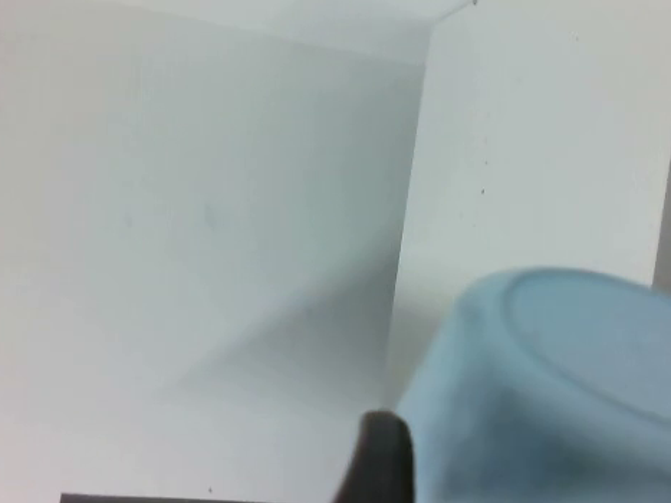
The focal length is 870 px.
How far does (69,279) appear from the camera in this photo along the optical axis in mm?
1122

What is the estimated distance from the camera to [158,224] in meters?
1.153

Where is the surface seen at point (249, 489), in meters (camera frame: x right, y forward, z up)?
(-0.121, 1.221, -0.333)

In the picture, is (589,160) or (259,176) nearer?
(589,160)

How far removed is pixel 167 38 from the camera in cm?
113.7

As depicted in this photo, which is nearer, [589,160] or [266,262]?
[589,160]

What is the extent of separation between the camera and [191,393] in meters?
1.183

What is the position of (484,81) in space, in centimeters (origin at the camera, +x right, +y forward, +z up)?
(16.5, 96.0, 18.8)

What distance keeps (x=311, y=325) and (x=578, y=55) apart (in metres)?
0.593

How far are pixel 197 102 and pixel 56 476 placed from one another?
0.526m

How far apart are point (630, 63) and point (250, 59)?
23.63 inches

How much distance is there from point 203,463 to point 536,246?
1.991 feet

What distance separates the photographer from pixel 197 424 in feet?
3.901

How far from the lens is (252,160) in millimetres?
1185

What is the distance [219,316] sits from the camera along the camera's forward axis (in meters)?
1.187

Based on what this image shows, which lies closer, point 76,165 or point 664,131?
point 664,131

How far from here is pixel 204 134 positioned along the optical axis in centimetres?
116.2

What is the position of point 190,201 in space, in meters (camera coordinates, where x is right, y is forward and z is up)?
(-0.196, 1.164, 0.067)

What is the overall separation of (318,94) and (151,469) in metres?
0.561

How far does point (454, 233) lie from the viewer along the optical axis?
1.014m

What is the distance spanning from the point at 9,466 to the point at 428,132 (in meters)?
0.691
